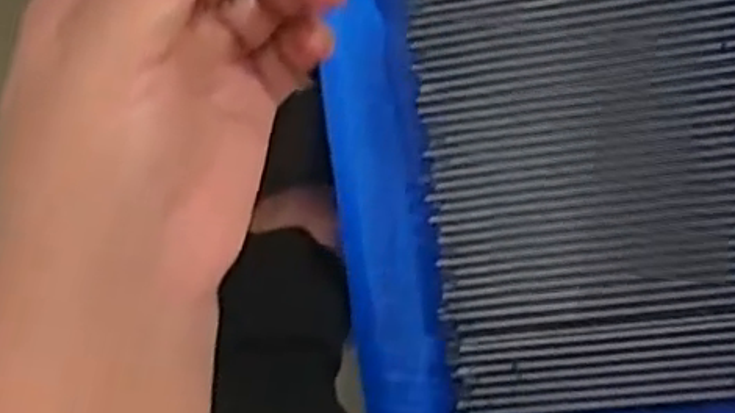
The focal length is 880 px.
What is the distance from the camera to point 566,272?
64.6 cm

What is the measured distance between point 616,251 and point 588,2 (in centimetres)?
18.3

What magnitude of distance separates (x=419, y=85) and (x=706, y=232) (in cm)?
23.4

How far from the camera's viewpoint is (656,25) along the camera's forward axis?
0.606m

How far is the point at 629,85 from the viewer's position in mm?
622

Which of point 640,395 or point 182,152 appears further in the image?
point 640,395

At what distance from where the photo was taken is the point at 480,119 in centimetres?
64.9

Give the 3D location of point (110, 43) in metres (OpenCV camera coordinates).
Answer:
(-0.065, -0.042, 0.234)

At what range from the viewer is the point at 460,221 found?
0.657 meters

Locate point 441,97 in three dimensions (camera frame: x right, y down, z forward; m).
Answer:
(0.055, -0.081, 0.651)

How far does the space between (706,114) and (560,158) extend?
4.35 inches

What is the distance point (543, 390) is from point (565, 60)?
9.54 inches

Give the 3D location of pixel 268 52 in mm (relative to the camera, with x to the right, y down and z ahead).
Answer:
(-33, -52, 302)

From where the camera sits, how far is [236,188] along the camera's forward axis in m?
0.284

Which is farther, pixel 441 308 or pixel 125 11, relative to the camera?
pixel 441 308

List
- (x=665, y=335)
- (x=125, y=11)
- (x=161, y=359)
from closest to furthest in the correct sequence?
(x=125, y=11), (x=161, y=359), (x=665, y=335)

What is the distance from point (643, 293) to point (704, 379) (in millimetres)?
72

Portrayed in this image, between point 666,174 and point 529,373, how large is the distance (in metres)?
0.176

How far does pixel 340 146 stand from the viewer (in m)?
0.574

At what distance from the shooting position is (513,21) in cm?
63.3

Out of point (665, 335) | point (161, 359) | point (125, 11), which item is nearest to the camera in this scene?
point (125, 11)

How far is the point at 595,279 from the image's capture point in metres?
0.639

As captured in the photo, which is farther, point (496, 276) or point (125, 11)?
point (496, 276)
